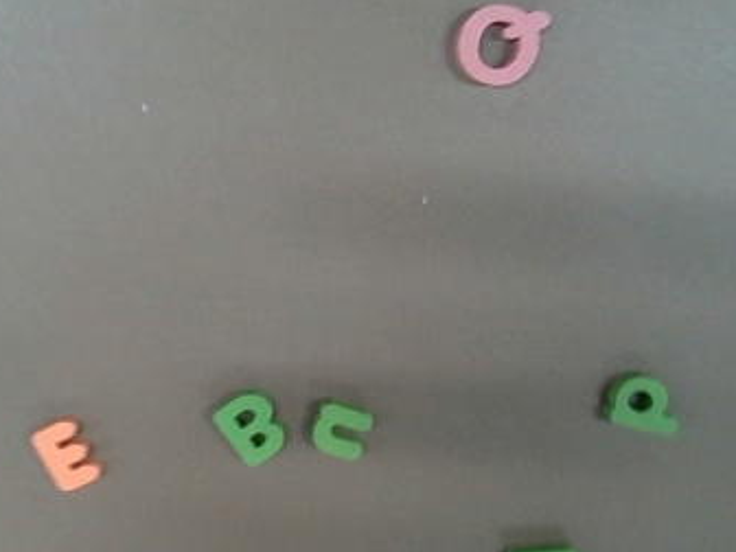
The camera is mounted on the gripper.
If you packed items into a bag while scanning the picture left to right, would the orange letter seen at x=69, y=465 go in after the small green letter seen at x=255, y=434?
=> no
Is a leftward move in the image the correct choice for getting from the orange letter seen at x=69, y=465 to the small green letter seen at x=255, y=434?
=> no
